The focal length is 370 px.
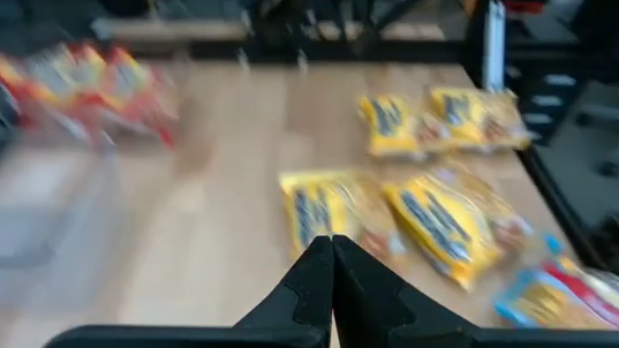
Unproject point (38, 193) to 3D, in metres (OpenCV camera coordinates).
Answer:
(-0.337, 0.023, 0.445)

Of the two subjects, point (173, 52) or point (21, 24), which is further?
point (21, 24)

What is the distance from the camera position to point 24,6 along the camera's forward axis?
9.825 ft

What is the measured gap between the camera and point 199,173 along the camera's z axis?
1.573 ft

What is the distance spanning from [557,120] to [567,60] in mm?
130

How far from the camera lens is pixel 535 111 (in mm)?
755

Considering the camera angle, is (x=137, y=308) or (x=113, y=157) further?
(x=113, y=157)

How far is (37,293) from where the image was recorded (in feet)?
1.152

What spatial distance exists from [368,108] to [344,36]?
254mm

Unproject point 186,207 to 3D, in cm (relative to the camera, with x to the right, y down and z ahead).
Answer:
(-14.7, 4.0, 43.5)

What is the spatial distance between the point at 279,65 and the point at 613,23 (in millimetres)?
578

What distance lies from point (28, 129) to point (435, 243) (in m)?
0.560

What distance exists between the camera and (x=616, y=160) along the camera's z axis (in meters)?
1.710

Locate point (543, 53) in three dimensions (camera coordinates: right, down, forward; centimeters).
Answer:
(42.6, -22.0, 70.0)

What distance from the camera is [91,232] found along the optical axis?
406mm

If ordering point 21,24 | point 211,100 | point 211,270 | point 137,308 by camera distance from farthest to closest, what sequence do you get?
point 21,24 → point 211,100 → point 211,270 → point 137,308

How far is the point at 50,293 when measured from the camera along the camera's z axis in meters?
0.351

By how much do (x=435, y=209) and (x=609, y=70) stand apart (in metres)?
0.547

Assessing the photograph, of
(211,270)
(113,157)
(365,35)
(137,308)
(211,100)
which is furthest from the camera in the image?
(365,35)

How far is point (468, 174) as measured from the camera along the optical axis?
0.443 meters

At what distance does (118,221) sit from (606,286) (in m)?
0.481

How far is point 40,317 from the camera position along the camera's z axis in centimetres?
33.3

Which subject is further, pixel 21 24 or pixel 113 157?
pixel 21 24
